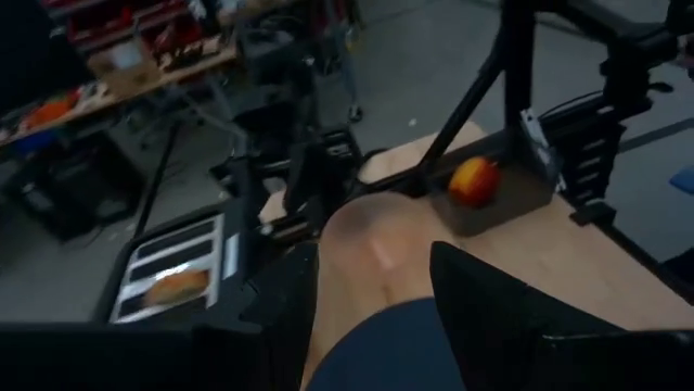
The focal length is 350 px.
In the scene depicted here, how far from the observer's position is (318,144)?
0.428m

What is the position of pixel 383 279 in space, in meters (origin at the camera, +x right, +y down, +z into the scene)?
(0.054, 0.130, 0.568)

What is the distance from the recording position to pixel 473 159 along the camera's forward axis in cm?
60.5

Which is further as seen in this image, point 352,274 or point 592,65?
point 592,65

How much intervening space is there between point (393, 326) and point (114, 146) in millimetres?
3056

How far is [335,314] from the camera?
54.4cm

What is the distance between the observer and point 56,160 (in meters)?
2.582

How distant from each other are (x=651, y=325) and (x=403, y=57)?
3.323 metres

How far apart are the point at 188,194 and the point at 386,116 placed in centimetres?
162.8

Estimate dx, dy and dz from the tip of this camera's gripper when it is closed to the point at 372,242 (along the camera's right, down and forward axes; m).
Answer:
(0.031, 0.060, 0.523)

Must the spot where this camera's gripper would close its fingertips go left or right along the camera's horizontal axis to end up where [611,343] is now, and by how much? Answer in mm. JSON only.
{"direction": "right", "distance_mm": 24}

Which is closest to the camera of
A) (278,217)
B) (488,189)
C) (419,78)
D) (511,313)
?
(511,313)

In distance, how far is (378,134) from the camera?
247.9 centimetres

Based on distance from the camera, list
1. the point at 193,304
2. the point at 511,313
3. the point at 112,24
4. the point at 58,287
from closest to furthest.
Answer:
the point at 511,313
the point at 193,304
the point at 58,287
the point at 112,24

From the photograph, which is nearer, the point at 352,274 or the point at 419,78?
the point at 352,274

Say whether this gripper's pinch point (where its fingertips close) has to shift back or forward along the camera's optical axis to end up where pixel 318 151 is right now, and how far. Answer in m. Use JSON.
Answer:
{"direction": "forward", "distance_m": 0.317}

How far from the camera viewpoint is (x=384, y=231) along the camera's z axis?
2.111ft

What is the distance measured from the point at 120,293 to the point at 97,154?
262.2 centimetres

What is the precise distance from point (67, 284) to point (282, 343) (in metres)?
2.944

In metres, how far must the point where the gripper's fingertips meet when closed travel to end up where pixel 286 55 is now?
0.367

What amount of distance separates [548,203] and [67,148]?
10.878 feet

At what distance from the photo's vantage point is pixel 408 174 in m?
0.690

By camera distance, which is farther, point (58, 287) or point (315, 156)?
point (58, 287)

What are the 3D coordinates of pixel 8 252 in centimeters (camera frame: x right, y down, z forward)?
(-275.2, 43.2, 280.2)

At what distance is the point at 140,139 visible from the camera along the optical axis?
3.509 metres

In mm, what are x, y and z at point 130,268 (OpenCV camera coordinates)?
(-322, 103, 512)

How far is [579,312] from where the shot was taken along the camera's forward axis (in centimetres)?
6.5
